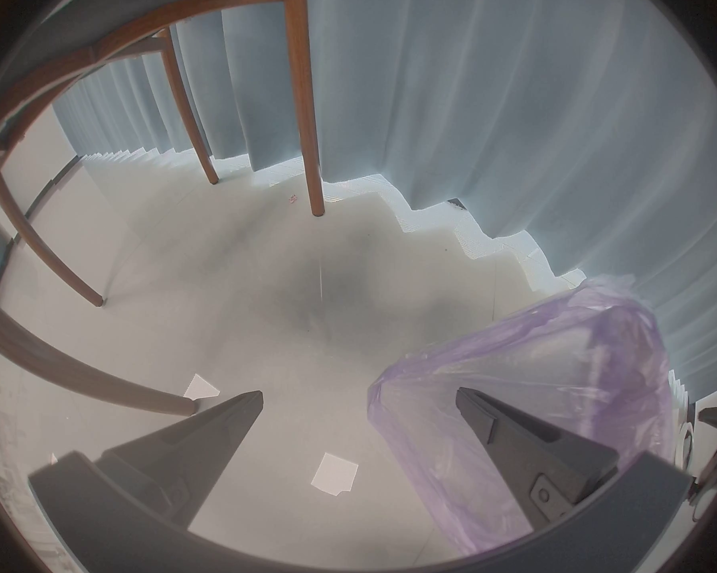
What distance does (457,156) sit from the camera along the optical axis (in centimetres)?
32.5

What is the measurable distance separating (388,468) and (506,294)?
38.1 cm

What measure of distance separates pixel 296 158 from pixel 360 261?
400 millimetres

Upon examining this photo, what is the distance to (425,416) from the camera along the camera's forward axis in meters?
0.255

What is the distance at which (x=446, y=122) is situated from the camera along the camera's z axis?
0.813ft

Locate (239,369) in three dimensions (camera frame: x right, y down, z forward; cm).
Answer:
(-17.5, 12.2, 26.4)

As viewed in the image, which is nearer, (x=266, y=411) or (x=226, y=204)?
(x=266, y=411)

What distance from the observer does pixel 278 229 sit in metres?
0.398

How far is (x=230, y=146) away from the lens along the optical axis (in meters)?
0.456

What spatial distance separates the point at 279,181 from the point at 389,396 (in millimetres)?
533

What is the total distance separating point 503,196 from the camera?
320 millimetres

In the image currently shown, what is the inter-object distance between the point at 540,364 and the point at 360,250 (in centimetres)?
41.7

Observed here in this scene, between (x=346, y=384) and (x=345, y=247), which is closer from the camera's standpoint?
(x=346, y=384)

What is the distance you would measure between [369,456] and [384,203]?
19.03 inches

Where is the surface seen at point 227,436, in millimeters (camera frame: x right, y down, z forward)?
(-52, 60, 61)

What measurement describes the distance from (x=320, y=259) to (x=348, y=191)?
0.211 m

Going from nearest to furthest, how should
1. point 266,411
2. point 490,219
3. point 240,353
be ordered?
point 266,411 < point 240,353 < point 490,219

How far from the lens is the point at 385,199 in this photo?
466 mm

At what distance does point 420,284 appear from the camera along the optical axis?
1.185ft

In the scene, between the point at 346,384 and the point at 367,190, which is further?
the point at 367,190

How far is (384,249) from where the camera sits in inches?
15.43

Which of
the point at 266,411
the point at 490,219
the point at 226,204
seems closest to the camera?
the point at 266,411

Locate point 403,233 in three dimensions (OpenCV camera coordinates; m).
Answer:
(0.095, -0.112, 0.418)
